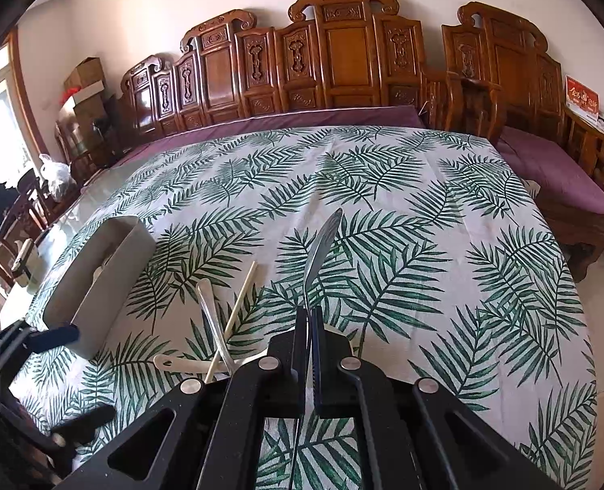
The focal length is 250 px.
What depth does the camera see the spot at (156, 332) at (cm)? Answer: 21.9 centimetres
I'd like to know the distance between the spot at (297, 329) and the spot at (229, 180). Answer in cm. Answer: 37.3 centimetres
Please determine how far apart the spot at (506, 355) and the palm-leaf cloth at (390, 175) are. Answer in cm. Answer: 28.6 centimetres
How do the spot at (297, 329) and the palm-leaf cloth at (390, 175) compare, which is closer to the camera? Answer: The spot at (297, 329)
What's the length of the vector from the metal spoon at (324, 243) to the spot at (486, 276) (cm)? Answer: 17.9 centimetres
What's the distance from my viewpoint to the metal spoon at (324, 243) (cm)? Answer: 15.3 centimetres
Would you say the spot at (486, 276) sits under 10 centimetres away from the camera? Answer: Nope
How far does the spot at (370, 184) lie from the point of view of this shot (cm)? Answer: 33.5 centimetres
